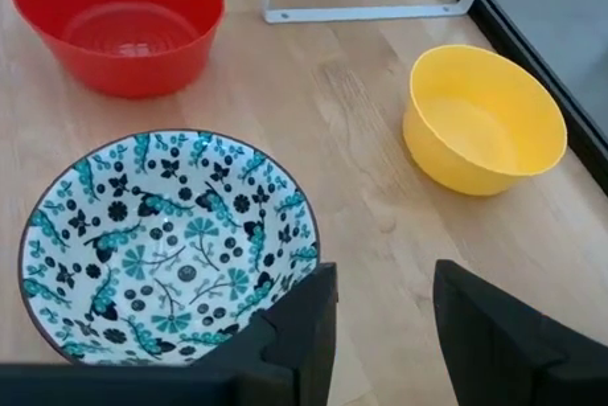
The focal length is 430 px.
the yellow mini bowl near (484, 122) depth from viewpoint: 348mm
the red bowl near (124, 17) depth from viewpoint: 314mm
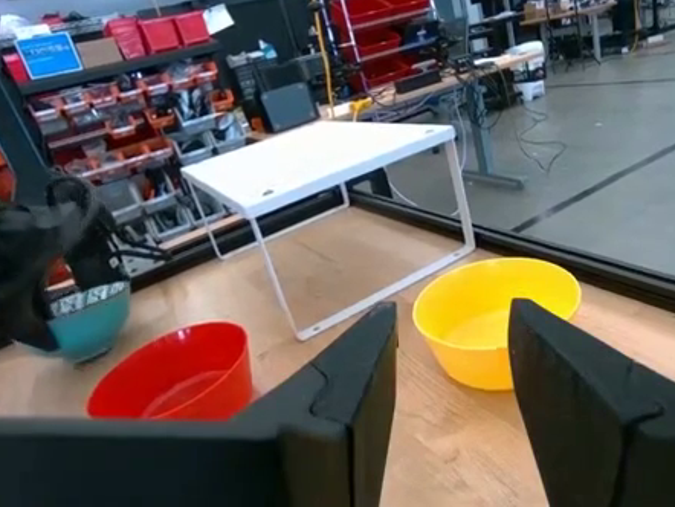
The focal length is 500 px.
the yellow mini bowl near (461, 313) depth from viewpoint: 404mm
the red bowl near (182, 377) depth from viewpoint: 426mm
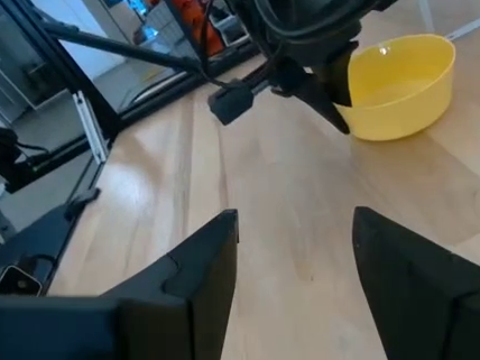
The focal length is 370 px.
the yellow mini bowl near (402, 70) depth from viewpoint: 353mm
